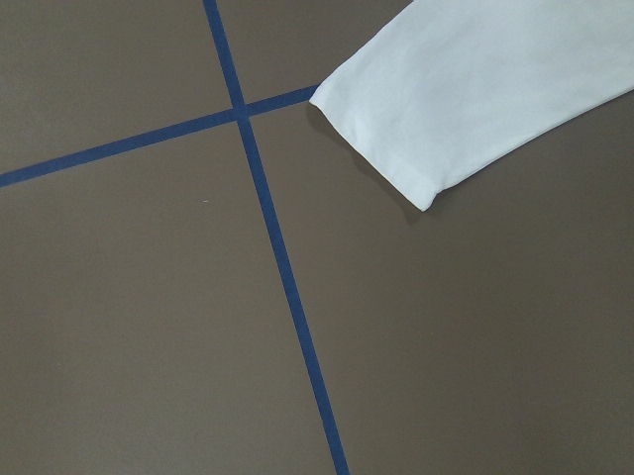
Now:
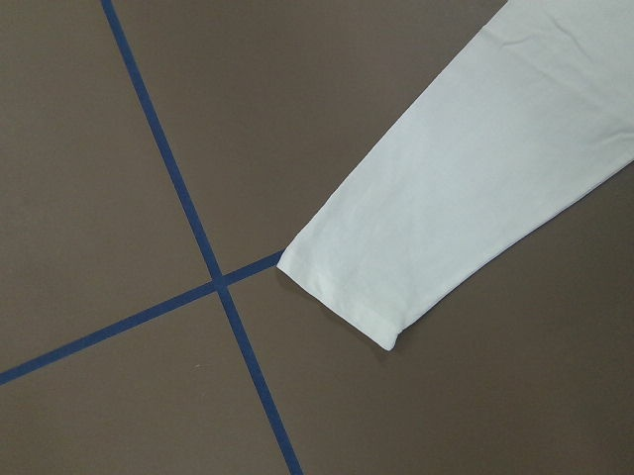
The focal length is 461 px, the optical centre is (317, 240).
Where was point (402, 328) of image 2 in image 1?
[442, 188]
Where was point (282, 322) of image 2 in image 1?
[307, 165]
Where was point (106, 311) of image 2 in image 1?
[108, 126]
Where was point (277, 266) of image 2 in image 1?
[310, 101]
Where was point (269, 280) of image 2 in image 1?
[298, 116]
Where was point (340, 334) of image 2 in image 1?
[370, 188]
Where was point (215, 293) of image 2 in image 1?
[234, 123]
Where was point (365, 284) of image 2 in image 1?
[406, 135]
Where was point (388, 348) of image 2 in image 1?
[423, 208]
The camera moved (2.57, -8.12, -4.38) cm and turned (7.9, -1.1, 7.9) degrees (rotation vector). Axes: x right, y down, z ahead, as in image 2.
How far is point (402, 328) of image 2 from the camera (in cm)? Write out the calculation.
In image 1: (442, 188)
Lens distortion: small
With the camera's turn undone = (442, 188) rotated by (-7.9, 1.1, -7.9) degrees = (446, 234)
Shift in y = 234 − 328 = -94 px
Pixels from centre = 234 − 240 = -6 px
Depth = (focal length × move down − pixels from centre × move ahead) / shift = (461 × (-8.12) − (-6) × (-4.38)) / (-94) = (-3743.32 − 26.28) / (-94) = -3769.6 / (-94) = 40.1 cm
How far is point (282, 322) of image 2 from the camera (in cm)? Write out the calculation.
In image 1: (307, 165)
Lens distortion: small
With the camera's turn undone = (307, 165) rotated by (-7.9, 1.1, -7.9) degrees = (310, 230)
Shift in y = 230 − 322 = -92 px
Pixels from centre = 230 − 240 = -10 px
Depth = (focal length × move down − pixels from centre × move ahead) / shift = (461 × (-8.12) − (-10) × (-4.38)) / (-92) = (-3743.32 − 43.8) / (-92) = -3787.12 / (-92) = 41.2 cm
